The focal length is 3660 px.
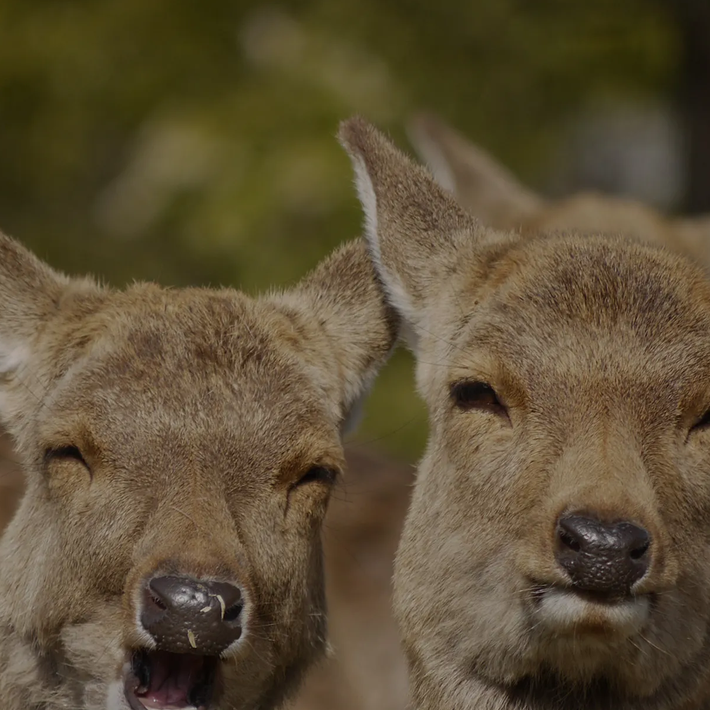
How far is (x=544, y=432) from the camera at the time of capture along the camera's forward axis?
937cm

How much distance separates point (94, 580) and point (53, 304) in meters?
1.72

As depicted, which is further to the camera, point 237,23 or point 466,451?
point 237,23

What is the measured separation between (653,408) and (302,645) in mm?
1295

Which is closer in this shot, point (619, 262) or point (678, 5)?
point (619, 262)

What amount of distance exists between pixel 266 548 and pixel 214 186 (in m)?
30.9

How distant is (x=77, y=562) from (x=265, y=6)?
3328 cm

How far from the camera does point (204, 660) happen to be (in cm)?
919

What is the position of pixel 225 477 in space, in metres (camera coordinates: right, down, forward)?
(-0.34, 0.32, 9.61)

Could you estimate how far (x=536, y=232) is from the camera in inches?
482

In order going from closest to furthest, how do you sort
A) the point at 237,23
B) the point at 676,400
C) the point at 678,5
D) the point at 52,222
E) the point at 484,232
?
1. the point at 676,400
2. the point at 484,232
3. the point at 678,5
4. the point at 237,23
5. the point at 52,222

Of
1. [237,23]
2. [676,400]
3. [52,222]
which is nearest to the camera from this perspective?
[676,400]

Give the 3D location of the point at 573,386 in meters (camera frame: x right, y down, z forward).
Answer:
(0.56, 0.08, 9.45)

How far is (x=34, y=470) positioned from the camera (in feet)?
33.4

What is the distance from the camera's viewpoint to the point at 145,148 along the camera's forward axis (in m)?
44.6

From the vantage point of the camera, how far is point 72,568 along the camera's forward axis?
947 centimetres

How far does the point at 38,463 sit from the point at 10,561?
0.29 meters

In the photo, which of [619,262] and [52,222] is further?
[52,222]

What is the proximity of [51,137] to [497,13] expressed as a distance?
55.3 feet

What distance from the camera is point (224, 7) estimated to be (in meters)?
44.1

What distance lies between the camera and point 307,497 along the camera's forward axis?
9.99 m

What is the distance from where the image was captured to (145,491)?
371 inches

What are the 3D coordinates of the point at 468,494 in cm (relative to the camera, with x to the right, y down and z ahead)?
(30, 37, 961)
